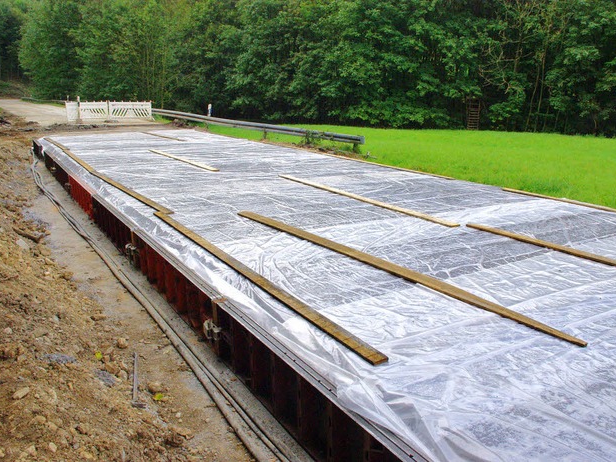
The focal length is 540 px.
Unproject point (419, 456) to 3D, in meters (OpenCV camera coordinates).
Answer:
(0.60, 1.22, 2.89)

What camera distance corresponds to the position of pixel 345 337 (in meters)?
4.07

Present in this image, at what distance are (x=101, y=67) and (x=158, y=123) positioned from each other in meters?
20.9

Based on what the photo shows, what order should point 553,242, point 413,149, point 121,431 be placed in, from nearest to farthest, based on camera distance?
point 121,431
point 553,242
point 413,149

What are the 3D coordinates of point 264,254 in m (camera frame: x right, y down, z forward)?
(-0.49, 0.27, 6.09)

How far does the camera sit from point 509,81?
33.3 metres

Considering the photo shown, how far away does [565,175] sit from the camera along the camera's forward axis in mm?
13309

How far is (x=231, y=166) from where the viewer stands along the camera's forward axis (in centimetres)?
1265

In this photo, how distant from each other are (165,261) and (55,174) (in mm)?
9984

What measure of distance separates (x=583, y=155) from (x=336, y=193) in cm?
1232

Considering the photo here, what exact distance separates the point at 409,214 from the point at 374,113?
28.5m

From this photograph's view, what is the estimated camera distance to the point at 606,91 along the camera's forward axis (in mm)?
30376

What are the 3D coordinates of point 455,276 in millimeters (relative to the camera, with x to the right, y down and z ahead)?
(1491, 460, 5425)

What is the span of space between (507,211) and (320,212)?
283cm

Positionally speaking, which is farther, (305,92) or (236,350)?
(305,92)

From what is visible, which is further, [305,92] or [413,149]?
[305,92]

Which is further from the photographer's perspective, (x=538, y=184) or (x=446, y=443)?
(x=538, y=184)

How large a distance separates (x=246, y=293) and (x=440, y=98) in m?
33.7

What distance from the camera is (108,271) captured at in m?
8.41

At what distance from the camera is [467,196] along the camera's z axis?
9.22 meters

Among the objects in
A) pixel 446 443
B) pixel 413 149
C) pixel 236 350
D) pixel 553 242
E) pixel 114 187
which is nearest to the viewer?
pixel 446 443

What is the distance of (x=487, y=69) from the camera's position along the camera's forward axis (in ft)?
113

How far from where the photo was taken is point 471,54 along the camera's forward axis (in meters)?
33.1
